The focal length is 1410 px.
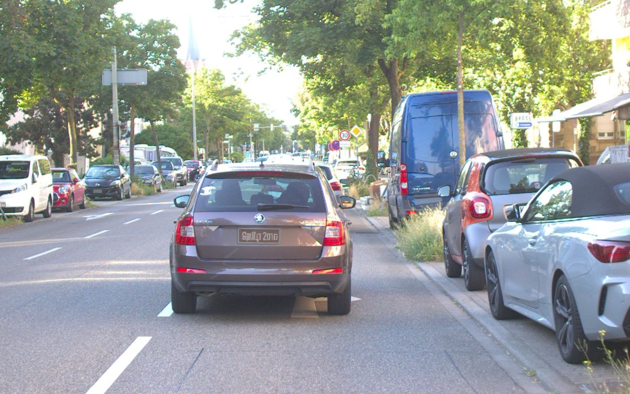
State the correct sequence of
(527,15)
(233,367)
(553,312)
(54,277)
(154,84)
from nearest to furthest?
1. (233,367)
2. (553,312)
3. (54,277)
4. (527,15)
5. (154,84)

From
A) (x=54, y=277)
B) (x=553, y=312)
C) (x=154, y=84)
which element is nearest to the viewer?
(x=553, y=312)

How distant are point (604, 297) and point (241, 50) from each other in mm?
46706

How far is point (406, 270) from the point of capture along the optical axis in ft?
64.4

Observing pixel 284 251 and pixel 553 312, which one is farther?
pixel 284 251

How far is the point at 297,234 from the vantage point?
40.6 feet

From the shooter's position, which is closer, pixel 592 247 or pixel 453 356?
pixel 592 247

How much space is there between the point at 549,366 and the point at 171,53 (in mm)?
56737

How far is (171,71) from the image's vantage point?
215 ft

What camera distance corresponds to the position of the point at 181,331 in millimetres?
12424

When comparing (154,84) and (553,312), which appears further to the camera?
(154,84)

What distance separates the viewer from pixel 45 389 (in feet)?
30.7

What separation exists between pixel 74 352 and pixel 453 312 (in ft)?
15.0

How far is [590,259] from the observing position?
31.9 feet

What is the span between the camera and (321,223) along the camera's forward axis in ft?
40.7

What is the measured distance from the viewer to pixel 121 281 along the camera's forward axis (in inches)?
682

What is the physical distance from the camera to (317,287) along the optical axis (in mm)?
12343

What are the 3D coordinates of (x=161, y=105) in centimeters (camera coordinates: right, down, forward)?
(-754, -446, 6902)

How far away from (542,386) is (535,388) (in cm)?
16

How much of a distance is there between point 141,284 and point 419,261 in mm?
5709

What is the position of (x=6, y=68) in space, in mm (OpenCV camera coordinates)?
(-8010, -3310, 36519)

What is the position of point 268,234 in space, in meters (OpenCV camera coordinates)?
(-0.41, 0.33, 12.37)

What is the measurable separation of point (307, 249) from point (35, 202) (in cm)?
2665
